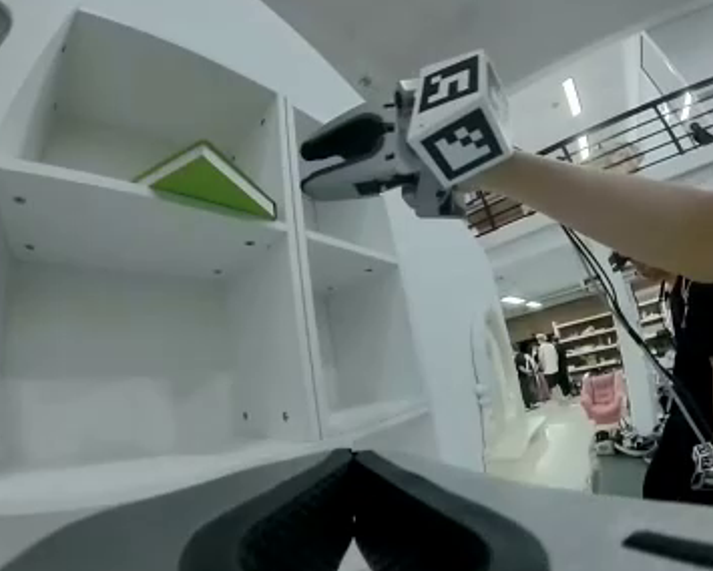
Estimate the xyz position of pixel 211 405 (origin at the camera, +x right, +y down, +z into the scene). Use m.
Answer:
(-0.266, 0.217, 0.497)

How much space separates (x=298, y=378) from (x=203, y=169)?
0.960 feet

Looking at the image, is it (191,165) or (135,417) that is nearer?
(191,165)

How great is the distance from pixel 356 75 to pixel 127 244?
15.631 ft

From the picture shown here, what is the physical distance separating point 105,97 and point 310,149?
18.40 inches

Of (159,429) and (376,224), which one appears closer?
(159,429)

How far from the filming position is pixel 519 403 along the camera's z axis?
67.23 inches

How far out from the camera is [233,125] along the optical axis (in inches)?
23.10

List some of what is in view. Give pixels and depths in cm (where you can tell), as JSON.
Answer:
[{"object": "cabinet", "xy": [256, 469]}, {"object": "book", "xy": [205, 177], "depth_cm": 32.9}]

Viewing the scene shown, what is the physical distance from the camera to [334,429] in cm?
40.5

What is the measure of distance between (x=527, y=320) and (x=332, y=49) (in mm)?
6776

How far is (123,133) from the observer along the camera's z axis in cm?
50.8

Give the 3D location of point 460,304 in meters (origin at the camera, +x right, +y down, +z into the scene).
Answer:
(0.520, 0.091, 1.458)

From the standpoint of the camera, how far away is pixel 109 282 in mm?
430

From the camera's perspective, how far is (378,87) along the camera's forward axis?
426.2cm

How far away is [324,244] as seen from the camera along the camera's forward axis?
516 mm

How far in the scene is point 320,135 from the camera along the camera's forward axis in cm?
32.5

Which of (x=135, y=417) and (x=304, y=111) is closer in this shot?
(x=135, y=417)
